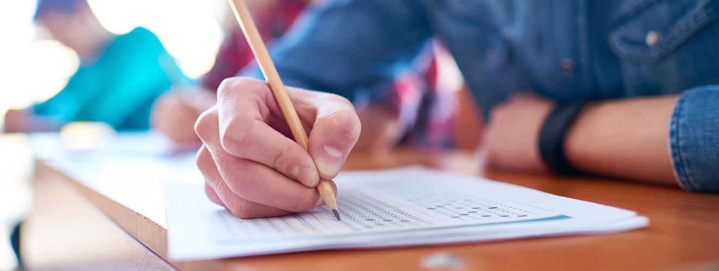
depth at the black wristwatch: 60.7 cm
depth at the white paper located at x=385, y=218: 39.6 cm
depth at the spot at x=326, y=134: 39.9 cm
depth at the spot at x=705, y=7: 57.0 cm
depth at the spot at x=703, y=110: 50.1 cm
